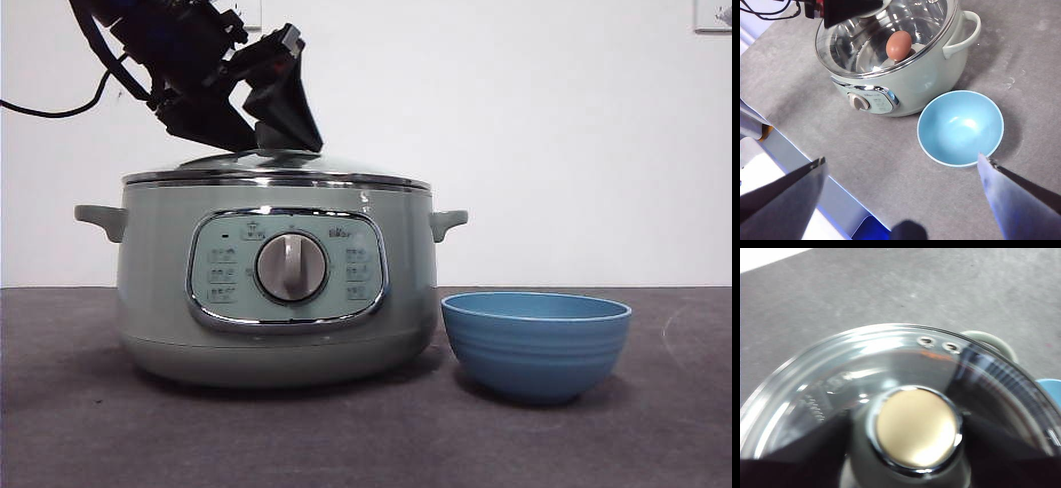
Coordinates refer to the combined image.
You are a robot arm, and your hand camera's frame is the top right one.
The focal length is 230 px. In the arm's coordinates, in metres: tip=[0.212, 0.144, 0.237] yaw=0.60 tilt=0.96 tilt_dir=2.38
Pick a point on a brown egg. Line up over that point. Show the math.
Brown egg: pixel (899, 45)
Spot straight below the gripper: (948, 220)
Offset right in the image ~ -0.047 m
Offset up in the image ~ 0.270 m
Image right, in the arm's axes = (cos(yaw), sin(yaw)) = (cos(0.60), sin(0.60)) = (0.825, 0.565)
Image up, in the arm's axes = (-sin(yaw), cos(yaw)) = (-0.565, 0.825)
Move = offset right * image right + offset up * image up = -0.047 * (0.825, 0.565) + 0.270 * (-0.565, 0.825) = (-0.191, 0.196) m
Target = tip + move = (0.212, 0.144) + (-0.191, 0.196) = (0.021, 0.340) m
Length of the move = sqrt((-0.191)**2 + 0.196**2) = 0.274 m
Lined up before the move (within 0.02 m)? 0.274 >= 0.02, so no
